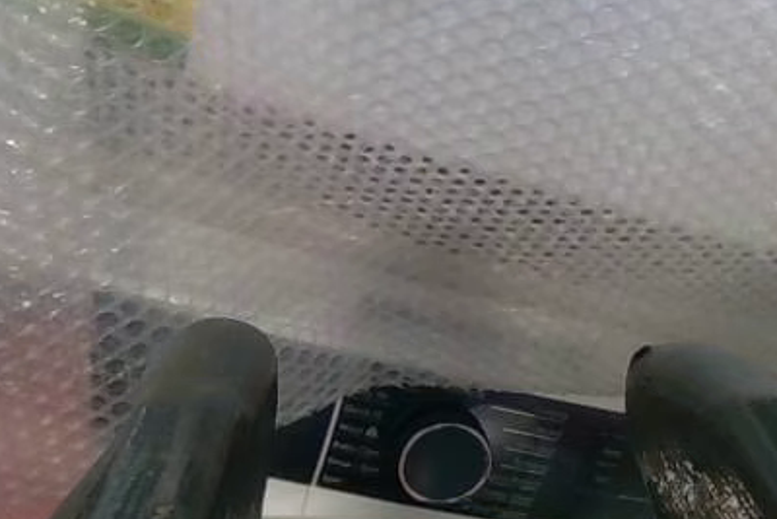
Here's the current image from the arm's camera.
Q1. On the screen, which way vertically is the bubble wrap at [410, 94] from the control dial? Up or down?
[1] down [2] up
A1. [2]

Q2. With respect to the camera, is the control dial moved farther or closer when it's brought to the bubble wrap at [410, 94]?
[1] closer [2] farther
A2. [1]

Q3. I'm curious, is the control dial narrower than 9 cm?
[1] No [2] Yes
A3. [2]

